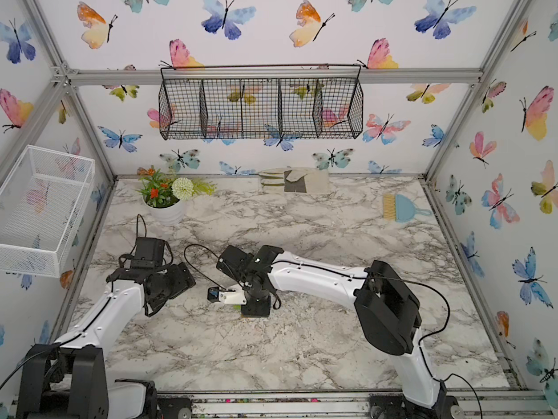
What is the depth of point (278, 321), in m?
0.896
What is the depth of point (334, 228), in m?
1.093
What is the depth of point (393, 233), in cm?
108.1
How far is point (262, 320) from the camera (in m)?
0.897
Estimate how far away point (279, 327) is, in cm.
88.7
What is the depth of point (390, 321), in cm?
50.7
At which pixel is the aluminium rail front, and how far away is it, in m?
(349, 412), 0.765 m
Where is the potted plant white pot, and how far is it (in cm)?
(174, 213), 104.7 cm
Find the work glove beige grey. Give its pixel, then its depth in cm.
(309, 180), 122.6 cm
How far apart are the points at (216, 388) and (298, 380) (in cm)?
19.6
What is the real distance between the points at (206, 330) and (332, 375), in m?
0.334
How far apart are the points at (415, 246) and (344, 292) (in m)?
0.630
